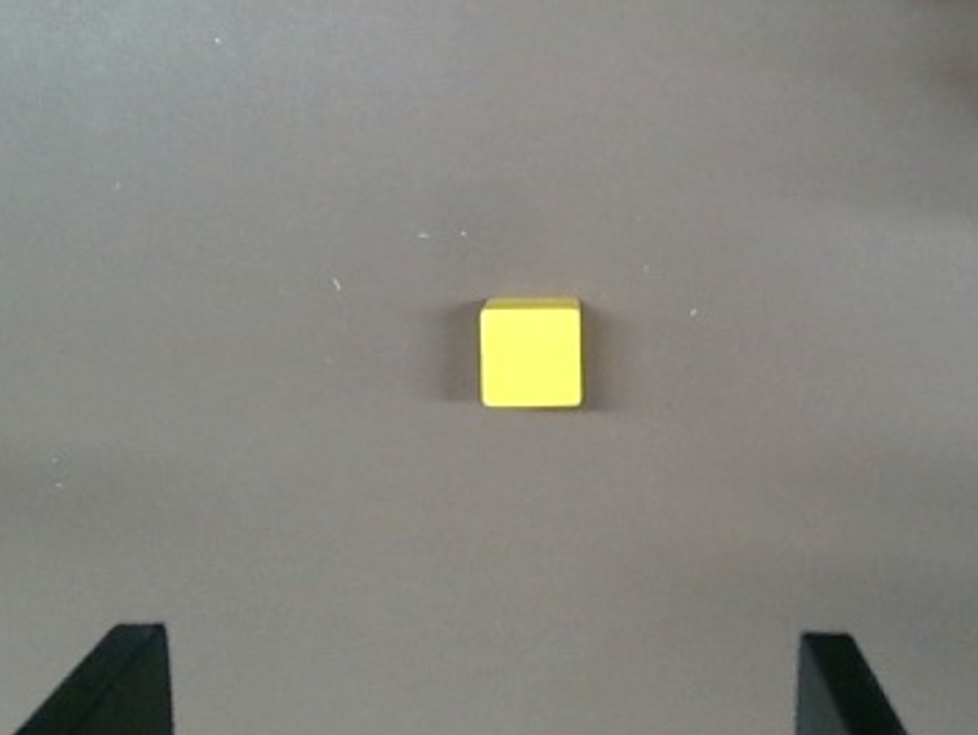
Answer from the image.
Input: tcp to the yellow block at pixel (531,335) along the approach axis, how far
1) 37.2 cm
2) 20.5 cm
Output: 1)
